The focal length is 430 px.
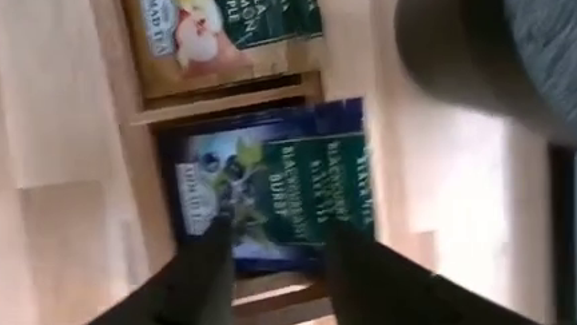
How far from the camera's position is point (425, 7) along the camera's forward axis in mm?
185

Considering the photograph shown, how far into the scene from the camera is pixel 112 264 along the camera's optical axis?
0.199 metres

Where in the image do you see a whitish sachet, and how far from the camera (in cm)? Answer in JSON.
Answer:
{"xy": [225, 2], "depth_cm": 16.2}

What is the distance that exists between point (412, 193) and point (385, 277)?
169 mm

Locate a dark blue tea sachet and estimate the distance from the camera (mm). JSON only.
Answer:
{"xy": [277, 190], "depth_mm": 172}

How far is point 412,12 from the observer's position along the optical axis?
0.202 meters

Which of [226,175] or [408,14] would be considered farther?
[408,14]

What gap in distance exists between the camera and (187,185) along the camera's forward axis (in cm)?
18.0

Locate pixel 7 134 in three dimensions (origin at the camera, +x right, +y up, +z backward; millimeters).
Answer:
(-126, 13, -182)

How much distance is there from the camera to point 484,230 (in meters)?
0.251

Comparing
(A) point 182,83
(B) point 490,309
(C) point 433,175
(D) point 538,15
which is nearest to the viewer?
(B) point 490,309

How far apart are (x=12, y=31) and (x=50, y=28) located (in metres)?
0.016

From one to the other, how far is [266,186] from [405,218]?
0.319 ft

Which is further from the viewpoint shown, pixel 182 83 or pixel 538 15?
pixel 182 83

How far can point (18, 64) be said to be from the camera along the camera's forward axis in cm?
18.1

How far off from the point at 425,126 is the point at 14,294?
21.9 cm

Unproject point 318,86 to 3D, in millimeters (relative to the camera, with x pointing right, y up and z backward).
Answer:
(11, 28, -165)

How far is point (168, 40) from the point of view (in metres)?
0.168

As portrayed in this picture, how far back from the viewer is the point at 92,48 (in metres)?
0.189
